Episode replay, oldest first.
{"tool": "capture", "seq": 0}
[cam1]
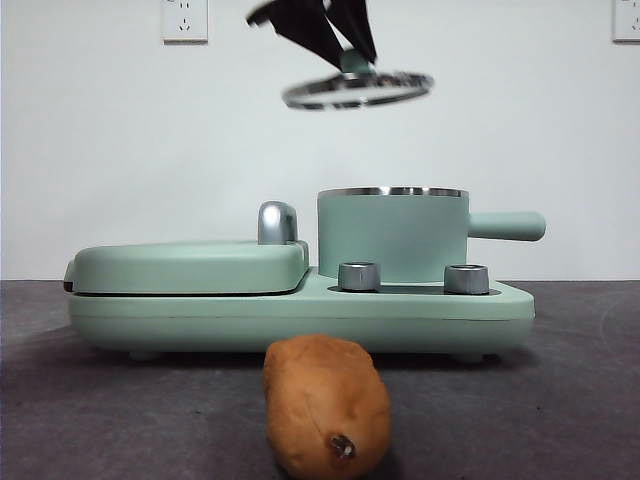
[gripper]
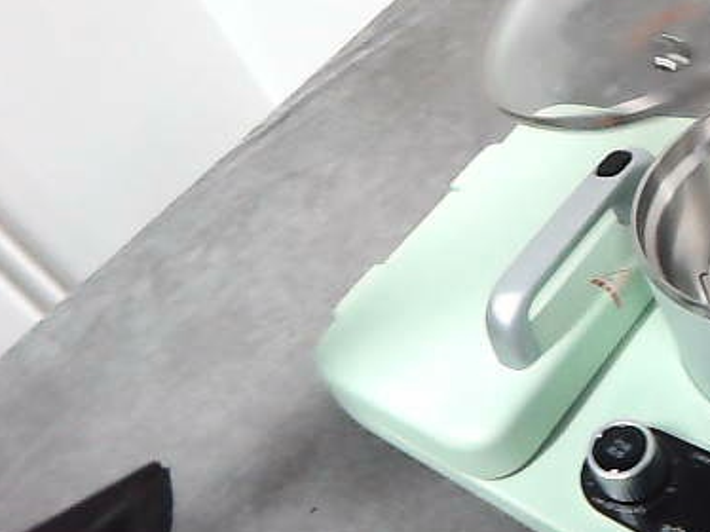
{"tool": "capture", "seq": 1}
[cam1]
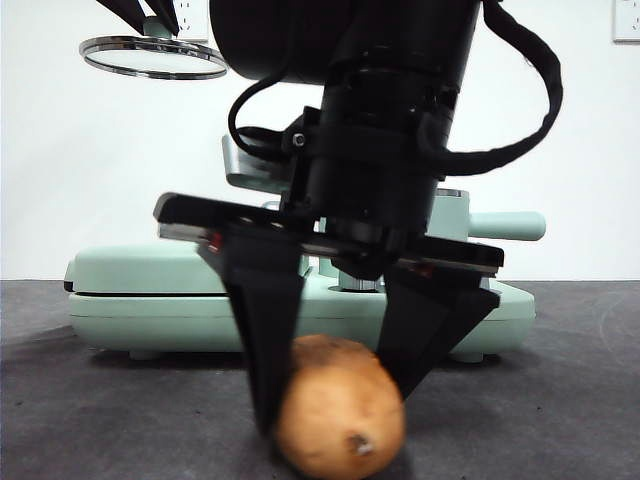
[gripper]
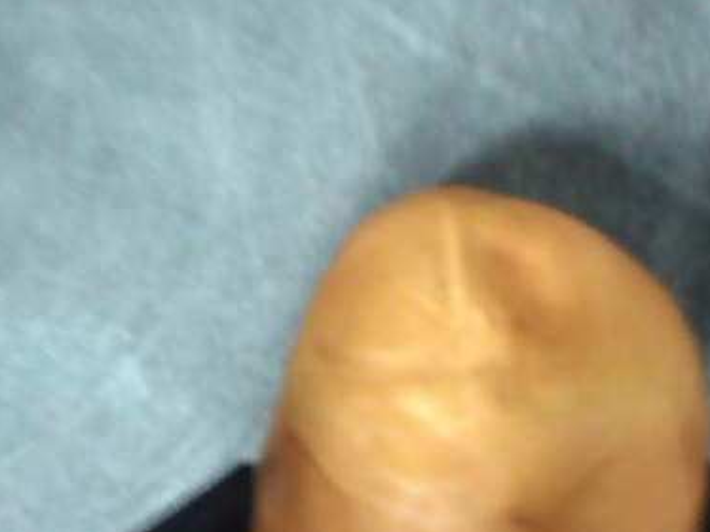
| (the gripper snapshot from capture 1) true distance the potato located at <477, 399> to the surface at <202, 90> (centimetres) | 7.4 |
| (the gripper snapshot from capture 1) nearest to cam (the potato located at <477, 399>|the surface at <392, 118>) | potato located at <477, 399> |
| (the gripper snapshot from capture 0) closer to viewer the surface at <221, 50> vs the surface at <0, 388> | surface at <0, 388> |
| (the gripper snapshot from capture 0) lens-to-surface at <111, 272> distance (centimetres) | 93.2 |
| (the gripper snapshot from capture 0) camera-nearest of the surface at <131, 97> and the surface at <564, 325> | surface at <564, 325> |
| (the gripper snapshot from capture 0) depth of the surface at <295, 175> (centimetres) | 89.2 |
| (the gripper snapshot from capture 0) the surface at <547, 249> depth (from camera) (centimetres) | 43.0 |
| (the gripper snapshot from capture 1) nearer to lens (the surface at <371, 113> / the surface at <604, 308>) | surface at <604, 308> |
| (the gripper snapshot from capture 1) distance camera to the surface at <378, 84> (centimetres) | 12.7 |
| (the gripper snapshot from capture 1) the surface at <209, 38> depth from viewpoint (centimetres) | 13.2 |
